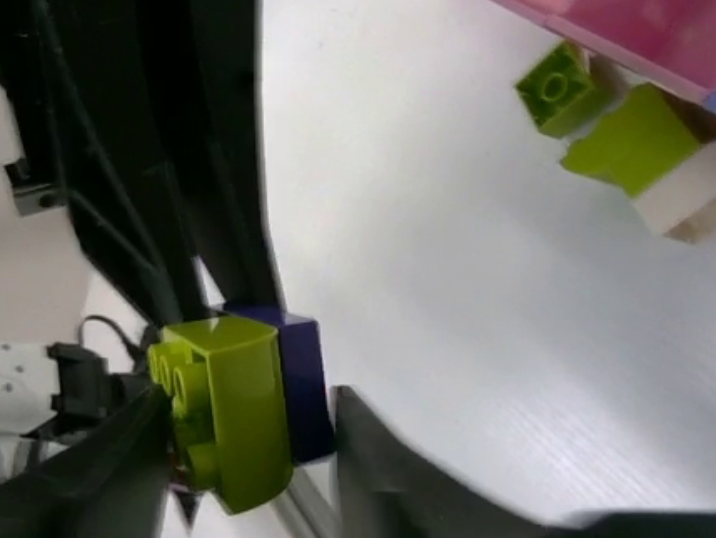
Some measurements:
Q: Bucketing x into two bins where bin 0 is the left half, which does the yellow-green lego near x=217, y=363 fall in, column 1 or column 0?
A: column 0
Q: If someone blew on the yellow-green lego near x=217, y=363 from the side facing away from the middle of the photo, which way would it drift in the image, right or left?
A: right
